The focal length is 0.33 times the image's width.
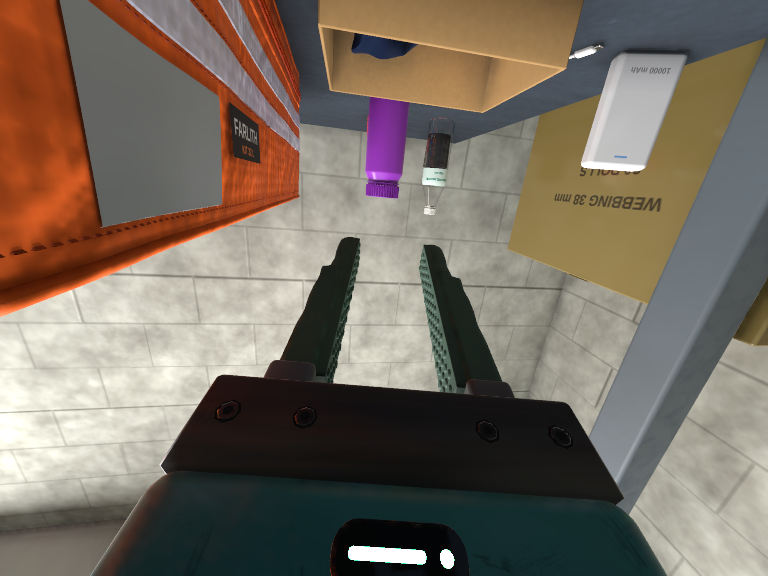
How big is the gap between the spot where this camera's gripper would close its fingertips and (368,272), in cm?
98.3

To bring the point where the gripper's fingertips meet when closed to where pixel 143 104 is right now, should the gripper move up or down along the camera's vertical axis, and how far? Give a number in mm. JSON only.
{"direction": "up", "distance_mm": 45}

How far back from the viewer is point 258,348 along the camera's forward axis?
3.895 feet

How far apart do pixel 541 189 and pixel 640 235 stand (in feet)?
0.971

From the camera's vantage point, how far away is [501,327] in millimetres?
1351

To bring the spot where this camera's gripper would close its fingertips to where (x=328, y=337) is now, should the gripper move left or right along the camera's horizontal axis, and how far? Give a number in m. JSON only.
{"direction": "left", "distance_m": 0.022}

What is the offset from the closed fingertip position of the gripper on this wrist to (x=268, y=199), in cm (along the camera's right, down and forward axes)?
(-13.2, -7.8, 14.0)

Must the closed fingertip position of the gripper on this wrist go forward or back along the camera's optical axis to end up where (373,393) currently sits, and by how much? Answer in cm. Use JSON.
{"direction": "back", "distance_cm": 10.6}

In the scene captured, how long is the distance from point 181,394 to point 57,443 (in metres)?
0.565

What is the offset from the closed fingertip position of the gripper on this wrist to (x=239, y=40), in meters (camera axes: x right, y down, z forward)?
(-0.102, -0.147, 0.021)

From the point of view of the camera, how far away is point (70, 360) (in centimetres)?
108.0

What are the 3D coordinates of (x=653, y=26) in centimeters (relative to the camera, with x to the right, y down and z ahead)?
(26.8, -26.0, 27.6)

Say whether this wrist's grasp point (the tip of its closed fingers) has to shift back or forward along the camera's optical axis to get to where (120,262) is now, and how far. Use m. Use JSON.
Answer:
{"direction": "back", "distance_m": 0.077}

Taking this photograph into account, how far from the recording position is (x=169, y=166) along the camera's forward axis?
11.7 cm

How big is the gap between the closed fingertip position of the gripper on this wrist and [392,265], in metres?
0.988

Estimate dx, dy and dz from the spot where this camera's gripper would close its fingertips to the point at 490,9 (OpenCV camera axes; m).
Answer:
(0.076, -0.187, 0.040)

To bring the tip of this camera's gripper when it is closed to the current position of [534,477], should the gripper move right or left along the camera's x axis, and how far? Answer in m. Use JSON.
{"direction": "right", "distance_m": 0.023}

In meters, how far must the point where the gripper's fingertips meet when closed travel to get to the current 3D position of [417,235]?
0.985

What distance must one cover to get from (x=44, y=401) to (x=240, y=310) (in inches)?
34.46

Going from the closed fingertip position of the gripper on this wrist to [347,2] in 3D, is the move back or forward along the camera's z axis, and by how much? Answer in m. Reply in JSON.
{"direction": "forward", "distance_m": 0.028}
